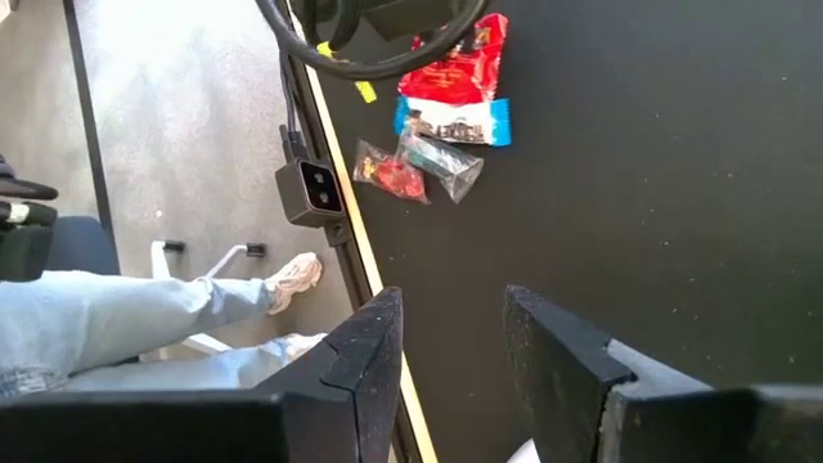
### How should the TCP move vertically in its camera image, up or down, to point straight at the red candy packet seen at x=458, y=79? Reply in plain English.
The gripper, to aim squarely at the red candy packet seen at x=458, y=79, must move in the image up.

### if the hand moves 20 in straight ahead, does it still fall short of the red candy packet seen at x=458, y=79
Write 1 for yes and 0 for no.
0

